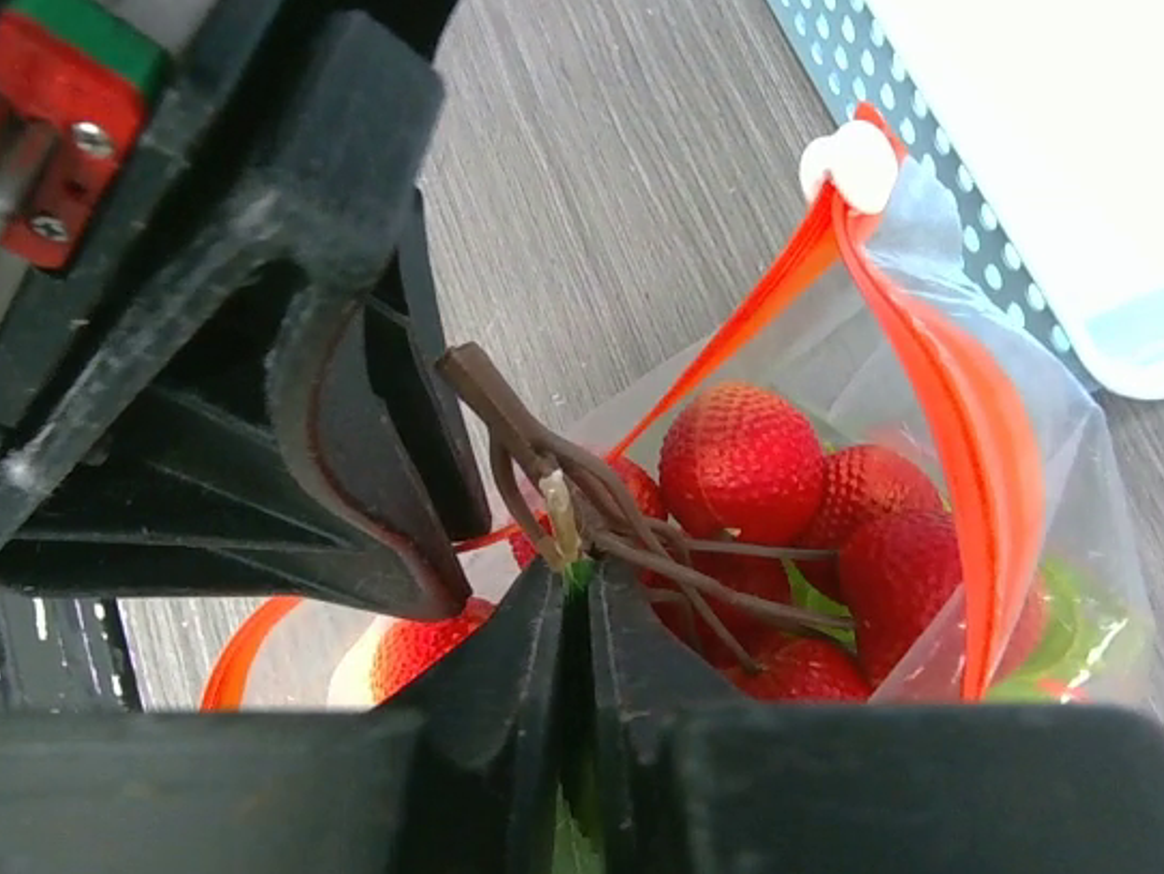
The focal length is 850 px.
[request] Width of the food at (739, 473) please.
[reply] 3.5 centimetres
